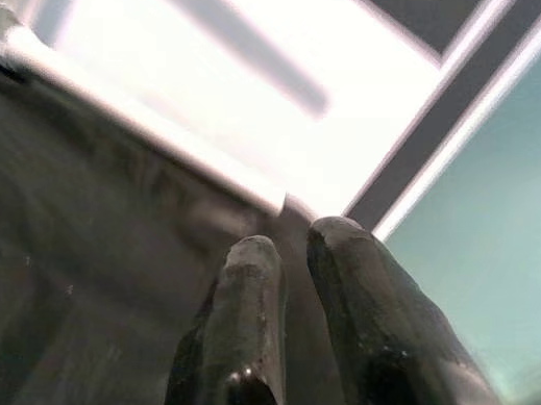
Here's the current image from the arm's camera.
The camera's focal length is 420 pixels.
Operator: The surface at <408, 314> and the surface at <372, 269>: distance? (in m) Leave out the unit.
Robot: 0.011
Operator: The surface at <400, 315> is how far from the camera? (in m) Leave out the unit.
Robot: 0.063
Operator: distance camera the surface at <268, 363>
(in m) Leave out the unit.
Robot: 0.060
Operator: Has the surface at <408, 314> got more than 0.15 meters of space between it and the camera? True or false?
Robot: False.
Operator: Camera distance of the surface at <355, 289>? (in m) Leave out the unit.
Robot: 0.068
